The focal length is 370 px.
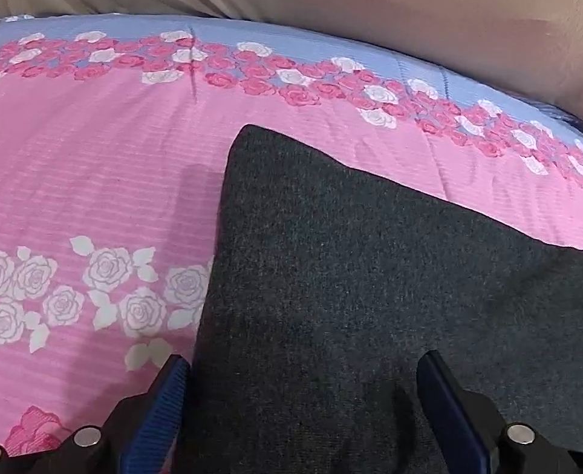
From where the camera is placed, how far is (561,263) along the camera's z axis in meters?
0.191

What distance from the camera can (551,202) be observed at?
0.295 metres

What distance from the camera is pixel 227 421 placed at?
10.2 centimetres

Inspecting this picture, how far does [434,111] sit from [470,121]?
0.047m

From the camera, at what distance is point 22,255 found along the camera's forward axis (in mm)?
146

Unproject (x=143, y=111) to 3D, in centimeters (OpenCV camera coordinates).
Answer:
(-10.5, -9.0, 24.1)

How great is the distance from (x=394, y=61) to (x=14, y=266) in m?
0.429

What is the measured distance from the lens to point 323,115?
286 millimetres

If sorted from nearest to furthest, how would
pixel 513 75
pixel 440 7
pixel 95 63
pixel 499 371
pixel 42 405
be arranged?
1. pixel 42 405
2. pixel 499 371
3. pixel 95 63
4. pixel 440 7
5. pixel 513 75

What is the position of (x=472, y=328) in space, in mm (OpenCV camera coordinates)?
(81, 40, 150)

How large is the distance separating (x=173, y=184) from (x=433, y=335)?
0.151 meters

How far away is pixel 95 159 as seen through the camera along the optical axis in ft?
0.653

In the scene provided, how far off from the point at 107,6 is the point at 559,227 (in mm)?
578

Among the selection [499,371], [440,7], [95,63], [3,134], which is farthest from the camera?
[440,7]

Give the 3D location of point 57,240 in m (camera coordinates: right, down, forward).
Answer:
(-0.114, 0.000, 0.156)

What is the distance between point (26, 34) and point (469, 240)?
51.4 cm

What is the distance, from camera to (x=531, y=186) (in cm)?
30.4

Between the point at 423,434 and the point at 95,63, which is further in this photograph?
the point at 95,63

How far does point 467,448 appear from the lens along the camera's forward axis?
0.230 feet

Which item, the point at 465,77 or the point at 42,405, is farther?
the point at 465,77

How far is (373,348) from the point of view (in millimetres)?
131

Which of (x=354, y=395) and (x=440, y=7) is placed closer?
(x=354, y=395)

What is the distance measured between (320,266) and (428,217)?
0.246 feet
